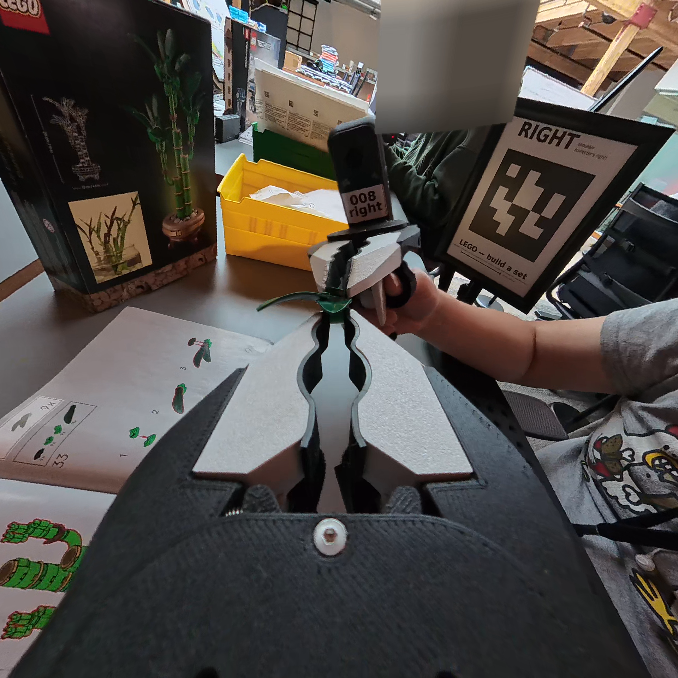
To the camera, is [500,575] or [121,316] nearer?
[500,575]

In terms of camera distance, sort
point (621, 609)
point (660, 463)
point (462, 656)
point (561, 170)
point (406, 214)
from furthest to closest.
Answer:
point (406, 214) > point (561, 170) > point (660, 463) > point (621, 609) > point (462, 656)

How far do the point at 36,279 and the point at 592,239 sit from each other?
3.931 meters

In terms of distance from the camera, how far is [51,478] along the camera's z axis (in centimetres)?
20.3

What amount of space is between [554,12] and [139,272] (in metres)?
8.260

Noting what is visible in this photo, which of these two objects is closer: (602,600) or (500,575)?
(500,575)

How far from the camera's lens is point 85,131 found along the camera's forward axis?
0.233 meters

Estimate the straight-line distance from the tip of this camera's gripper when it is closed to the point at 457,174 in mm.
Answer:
875

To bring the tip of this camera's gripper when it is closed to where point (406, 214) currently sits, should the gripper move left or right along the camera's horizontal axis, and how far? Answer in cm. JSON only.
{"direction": "right", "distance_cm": 22.1}

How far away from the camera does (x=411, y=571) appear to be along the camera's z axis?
0.046 metres

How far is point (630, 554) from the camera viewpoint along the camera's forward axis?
0.884ft

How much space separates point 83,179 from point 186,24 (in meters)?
0.173

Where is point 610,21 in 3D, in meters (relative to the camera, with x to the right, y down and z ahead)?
(4.456, -5.202, 4.664)

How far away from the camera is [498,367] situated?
1.268 ft

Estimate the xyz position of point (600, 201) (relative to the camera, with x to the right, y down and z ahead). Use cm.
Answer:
(41.1, -21.6, 44.6)

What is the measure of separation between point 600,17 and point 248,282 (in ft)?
26.822

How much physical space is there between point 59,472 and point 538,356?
0.511 meters

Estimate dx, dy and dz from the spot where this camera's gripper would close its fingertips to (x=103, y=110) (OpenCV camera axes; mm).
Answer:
(-196, -176, 85)

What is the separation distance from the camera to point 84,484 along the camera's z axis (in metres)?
0.206

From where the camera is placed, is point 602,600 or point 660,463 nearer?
point 602,600

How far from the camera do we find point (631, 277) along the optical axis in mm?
1430

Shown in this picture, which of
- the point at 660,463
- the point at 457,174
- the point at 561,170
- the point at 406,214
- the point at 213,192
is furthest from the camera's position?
the point at 406,214

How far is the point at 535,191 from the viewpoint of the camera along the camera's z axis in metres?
0.507

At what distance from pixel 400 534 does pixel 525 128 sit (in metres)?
0.666

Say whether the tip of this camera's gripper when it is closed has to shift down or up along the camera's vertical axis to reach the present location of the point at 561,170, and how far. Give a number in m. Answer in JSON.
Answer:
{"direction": "up", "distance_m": 0.265}

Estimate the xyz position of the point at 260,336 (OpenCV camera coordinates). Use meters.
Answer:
(-0.100, -0.003, 0.362)

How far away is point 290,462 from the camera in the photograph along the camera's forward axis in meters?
0.069
